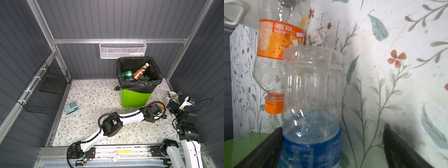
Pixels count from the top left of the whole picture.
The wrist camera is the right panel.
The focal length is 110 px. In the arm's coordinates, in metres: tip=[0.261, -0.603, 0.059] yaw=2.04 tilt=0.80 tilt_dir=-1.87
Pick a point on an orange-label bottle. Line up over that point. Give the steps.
Orange-label bottle: at (277, 38)
Where the gripper would land: (331, 135)
Error right in the image: about -0.067 m
Error up in the image: about 0.089 m
Image right, in the arm's axes = (cos(yaw), sin(yaw)) = (cos(2.04), sin(2.04)) = (-0.452, 0.892)
Image up, in the arm's axes = (-sin(yaw), cos(yaw)) = (-0.892, -0.452)
Move = error right * image right + error up * image up = -0.067 * (-0.452, 0.892) + 0.089 * (-0.892, -0.452) = (-0.049, -0.100) m
Goal = tip + move = (0.261, -0.603) + (-0.049, -0.100) = (0.212, -0.703) m
Distance to move = sqrt((-0.049)^2 + (-0.100)^2) = 0.111 m
Lined up before the move (within 0.02 m)? 0.111 >= 0.02, so no
